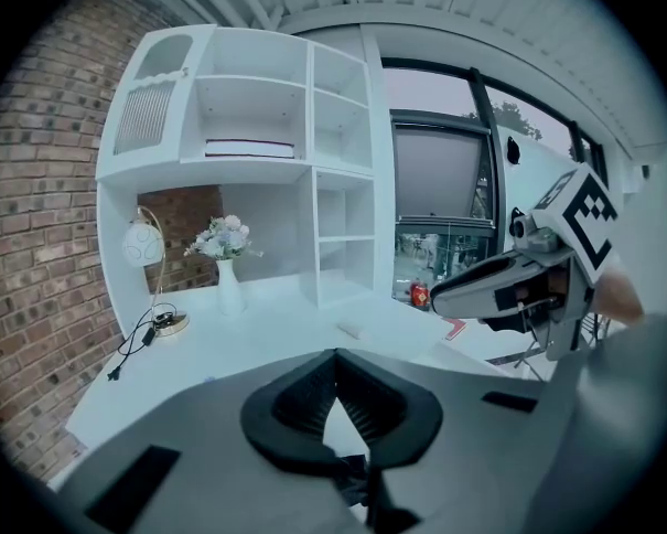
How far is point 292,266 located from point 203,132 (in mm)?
845

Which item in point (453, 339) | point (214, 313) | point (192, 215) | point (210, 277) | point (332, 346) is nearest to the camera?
point (332, 346)

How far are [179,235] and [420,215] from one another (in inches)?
60.51

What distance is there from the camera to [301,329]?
18.51 inches

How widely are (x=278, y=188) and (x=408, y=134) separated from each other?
3.468 feet

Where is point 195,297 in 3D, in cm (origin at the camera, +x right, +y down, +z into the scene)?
(-57.4, 12.8, 57.1)

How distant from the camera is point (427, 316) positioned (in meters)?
0.514

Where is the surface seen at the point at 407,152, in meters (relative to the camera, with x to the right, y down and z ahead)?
(0.559, -0.862, 1.049)

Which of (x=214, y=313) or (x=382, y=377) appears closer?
(x=382, y=377)

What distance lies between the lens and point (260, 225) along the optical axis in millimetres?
1013

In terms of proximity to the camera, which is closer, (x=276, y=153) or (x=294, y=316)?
(x=276, y=153)

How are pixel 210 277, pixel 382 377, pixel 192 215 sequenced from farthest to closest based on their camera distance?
1. pixel 210 277
2. pixel 192 215
3. pixel 382 377

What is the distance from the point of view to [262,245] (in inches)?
40.84

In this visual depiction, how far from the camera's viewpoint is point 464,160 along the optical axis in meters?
0.981

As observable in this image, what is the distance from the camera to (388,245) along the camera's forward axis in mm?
867

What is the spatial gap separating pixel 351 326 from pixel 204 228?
3.408ft

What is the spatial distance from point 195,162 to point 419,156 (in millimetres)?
1372

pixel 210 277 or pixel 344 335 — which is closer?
pixel 344 335

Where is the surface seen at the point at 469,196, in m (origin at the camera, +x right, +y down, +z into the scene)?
(1.085, -0.559, 1.056)

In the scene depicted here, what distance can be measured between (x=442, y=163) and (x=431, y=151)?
0.127 meters

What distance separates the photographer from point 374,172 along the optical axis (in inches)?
24.29

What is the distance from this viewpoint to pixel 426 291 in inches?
47.77

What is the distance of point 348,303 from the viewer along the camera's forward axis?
2.085 feet
